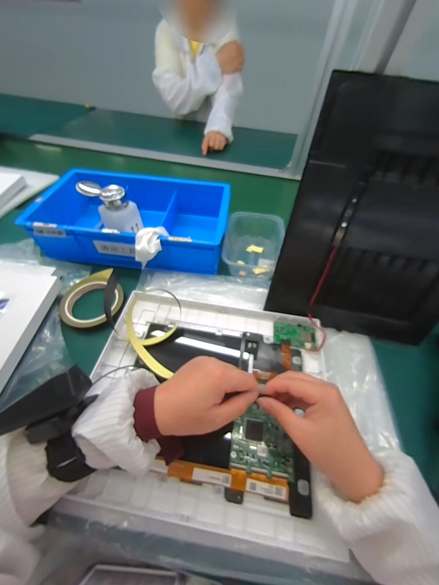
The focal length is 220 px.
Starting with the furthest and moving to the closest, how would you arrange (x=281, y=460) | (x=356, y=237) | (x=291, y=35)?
(x=291, y=35), (x=356, y=237), (x=281, y=460)

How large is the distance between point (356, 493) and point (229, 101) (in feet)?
3.410

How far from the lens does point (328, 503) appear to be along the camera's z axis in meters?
0.186

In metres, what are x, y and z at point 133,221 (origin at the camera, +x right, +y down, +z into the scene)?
(-0.150, -0.122, 0.387)

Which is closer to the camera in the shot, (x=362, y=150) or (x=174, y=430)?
(x=174, y=430)

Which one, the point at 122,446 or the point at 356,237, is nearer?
the point at 122,446

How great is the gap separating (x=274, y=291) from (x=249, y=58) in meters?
1.627

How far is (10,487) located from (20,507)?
0.058 ft

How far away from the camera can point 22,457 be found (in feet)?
0.627

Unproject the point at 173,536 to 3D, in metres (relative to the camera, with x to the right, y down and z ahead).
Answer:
(-0.044, 0.238, 0.218)

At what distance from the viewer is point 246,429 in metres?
0.264

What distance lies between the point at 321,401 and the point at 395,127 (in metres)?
0.274

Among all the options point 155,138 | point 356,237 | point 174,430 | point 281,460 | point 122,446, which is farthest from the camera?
point 155,138

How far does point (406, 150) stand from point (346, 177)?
0.058 m

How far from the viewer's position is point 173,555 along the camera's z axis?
0.708 ft

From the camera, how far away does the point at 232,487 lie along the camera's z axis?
23.3 cm

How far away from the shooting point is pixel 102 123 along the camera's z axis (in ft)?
3.289

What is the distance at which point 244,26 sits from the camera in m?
1.175

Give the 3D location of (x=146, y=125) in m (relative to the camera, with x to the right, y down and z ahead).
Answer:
(-0.338, -0.776, 1.040)

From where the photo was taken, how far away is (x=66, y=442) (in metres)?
0.193

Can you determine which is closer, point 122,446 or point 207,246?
point 122,446

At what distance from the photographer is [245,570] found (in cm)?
21.2

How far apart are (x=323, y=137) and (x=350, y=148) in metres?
0.031
